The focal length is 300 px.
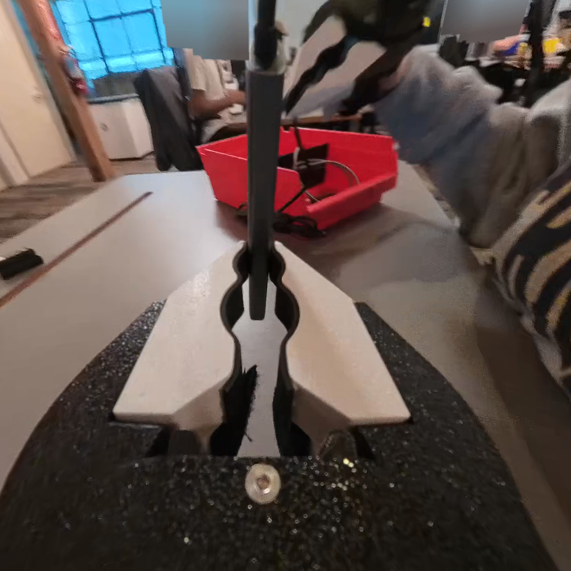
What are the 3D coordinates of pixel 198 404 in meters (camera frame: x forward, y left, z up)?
(0.066, 0.020, -0.026)

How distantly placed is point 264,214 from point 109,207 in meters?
0.651

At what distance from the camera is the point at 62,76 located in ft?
8.824

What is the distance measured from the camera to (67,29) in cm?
423.6

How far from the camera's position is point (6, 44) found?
3305 millimetres

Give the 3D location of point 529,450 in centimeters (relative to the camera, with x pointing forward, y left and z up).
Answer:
(20.8, -15.2, -10.3)

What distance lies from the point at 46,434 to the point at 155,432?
0.071 feet

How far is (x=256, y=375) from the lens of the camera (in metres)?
0.259

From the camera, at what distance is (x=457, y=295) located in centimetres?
32.9

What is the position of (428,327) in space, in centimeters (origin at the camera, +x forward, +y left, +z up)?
(29.6, -13.2, -3.9)

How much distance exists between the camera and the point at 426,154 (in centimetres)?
37.3

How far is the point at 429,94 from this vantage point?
0.330 meters

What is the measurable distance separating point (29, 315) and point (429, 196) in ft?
2.043

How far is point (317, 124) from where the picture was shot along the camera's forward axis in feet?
5.722

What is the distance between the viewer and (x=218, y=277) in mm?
105

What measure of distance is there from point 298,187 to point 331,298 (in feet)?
1.017
